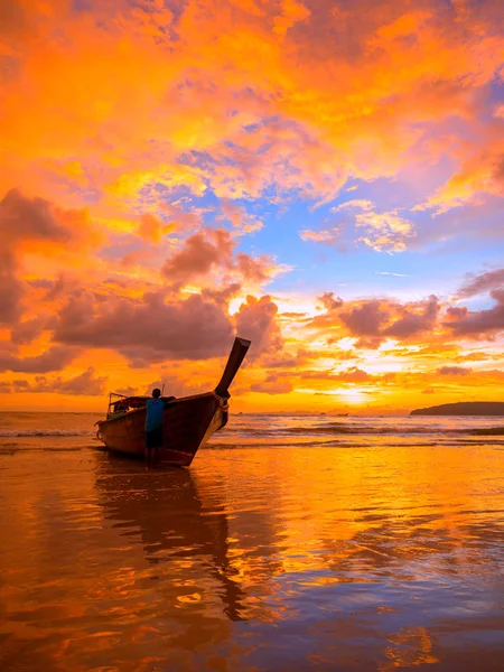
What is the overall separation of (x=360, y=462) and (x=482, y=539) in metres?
11.8

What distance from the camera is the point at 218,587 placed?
4.85 metres

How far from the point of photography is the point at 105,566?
219 inches

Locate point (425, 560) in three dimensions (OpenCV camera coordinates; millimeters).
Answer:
(2080, 2700, 5828)

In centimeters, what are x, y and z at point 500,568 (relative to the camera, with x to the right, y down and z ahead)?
(284, 266, 555)

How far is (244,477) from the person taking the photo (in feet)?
45.8

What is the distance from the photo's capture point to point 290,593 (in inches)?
185

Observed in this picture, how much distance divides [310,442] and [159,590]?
27.0 metres

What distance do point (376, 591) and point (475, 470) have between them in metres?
12.7

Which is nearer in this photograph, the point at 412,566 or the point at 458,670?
the point at 458,670

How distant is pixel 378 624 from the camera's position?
397 cm

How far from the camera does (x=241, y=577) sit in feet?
17.0

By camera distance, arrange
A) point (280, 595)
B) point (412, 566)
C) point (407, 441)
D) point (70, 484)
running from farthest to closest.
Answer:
point (407, 441), point (70, 484), point (412, 566), point (280, 595)

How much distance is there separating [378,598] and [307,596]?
657mm

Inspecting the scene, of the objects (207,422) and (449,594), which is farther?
(207,422)

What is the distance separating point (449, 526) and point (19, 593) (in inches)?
245

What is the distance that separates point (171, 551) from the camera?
20.4ft

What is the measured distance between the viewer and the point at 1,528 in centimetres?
748

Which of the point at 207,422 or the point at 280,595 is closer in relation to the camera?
the point at 280,595

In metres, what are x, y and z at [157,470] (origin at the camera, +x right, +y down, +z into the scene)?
(-3.07, 4.38, 15.75)

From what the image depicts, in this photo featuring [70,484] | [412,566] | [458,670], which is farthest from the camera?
[70,484]

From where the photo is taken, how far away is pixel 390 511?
8977mm

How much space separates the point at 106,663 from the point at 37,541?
389 cm
